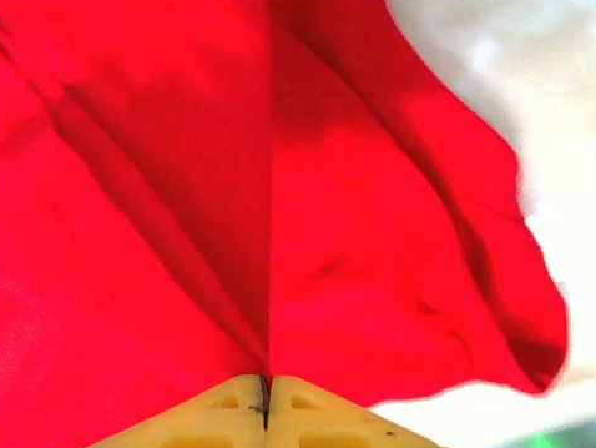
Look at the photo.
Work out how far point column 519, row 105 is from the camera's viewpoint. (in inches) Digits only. 6.3
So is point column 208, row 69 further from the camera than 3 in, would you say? yes
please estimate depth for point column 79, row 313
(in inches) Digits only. 8.0
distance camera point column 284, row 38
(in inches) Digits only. 6.4
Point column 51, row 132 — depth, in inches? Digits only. 7.1
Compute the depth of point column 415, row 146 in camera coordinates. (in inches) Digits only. 6.4
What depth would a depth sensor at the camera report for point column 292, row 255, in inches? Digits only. 7.2
